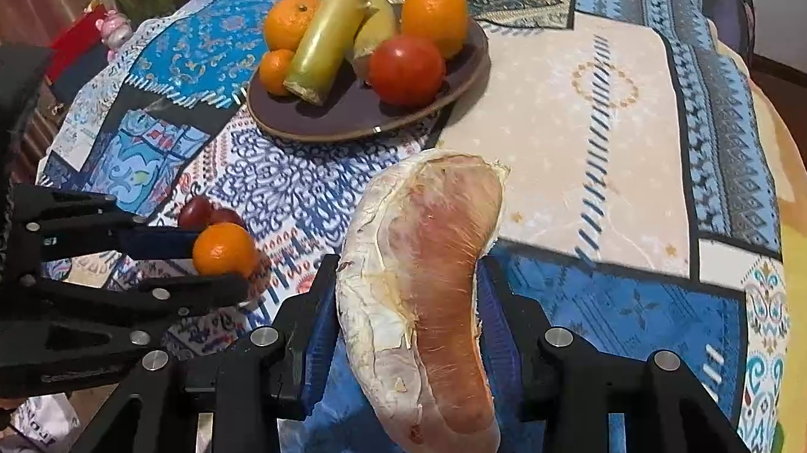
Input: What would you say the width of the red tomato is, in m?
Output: Approximately 0.050 meters
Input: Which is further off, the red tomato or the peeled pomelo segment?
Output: The red tomato
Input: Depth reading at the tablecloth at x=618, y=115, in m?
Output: Approximately 0.227 meters
